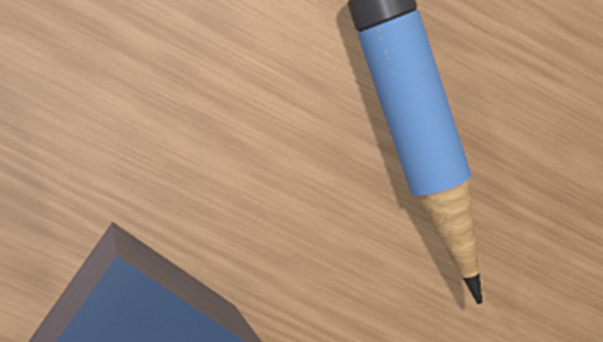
Prompt: How far does the marker at (x=418, y=116) lie from the point of view of this shot, in cm?
Response: About 22.5 centimetres.

Prompt: Looking at this photo, would you say the spot at (x=218, y=331) is nearer to the camera than the spot at (x=245, y=231)?
Response: Yes

Prompt: Measure the marker at (x=418, y=116) to the spot at (x=491, y=149), straight line. In cm, please.
Response: Roughly 3.9 centimetres in a straight line.

Prompt: Give the depth of the spot at (x=251, y=287) relative to the camera. In cm, please.
Response: Depth: 23.4 centimetres.

Prompt: Could you estimate how far the spot at (x=148, y=212) is from the camera, in cm?
Response: Looks like 22.3 centimetres.

